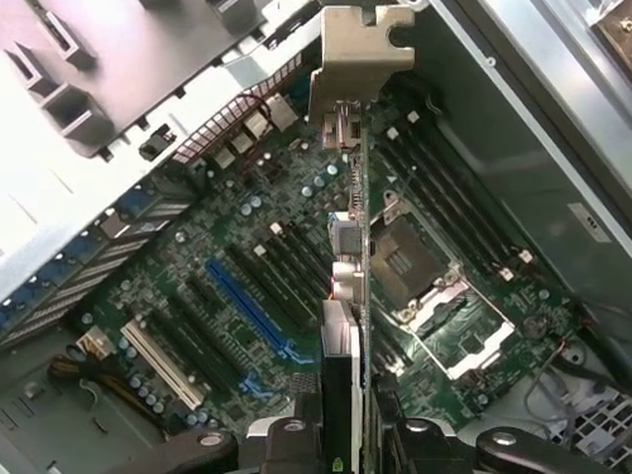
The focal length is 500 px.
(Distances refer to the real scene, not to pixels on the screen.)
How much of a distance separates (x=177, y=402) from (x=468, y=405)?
0.784 feet

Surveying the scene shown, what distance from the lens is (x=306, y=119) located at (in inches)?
15.33

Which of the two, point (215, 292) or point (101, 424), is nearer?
point (101, 424)

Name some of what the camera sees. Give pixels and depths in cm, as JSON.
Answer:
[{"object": "CPU socket", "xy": [415, 276], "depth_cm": 40.2}]

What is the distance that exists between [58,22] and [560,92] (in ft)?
1.341

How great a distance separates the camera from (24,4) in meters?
0.395

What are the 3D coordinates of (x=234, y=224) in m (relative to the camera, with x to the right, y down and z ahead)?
(-0.065, -0.010, 0.397)

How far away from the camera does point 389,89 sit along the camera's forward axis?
0.395 m

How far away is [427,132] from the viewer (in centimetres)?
39.4

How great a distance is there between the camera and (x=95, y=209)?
24.6 centimetres

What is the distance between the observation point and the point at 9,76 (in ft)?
1.329

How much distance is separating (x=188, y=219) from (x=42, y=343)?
0.453 ft

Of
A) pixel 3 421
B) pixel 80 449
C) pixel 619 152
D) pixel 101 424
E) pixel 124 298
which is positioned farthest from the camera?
pixel 619 152

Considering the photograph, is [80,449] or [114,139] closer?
[80,449]

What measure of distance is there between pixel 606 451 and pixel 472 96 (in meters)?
0.262

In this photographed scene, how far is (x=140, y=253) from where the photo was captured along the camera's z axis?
0.396 metres

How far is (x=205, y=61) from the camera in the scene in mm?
404

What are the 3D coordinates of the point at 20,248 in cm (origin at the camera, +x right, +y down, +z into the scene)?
(-14.7, 0.6, 24.6)
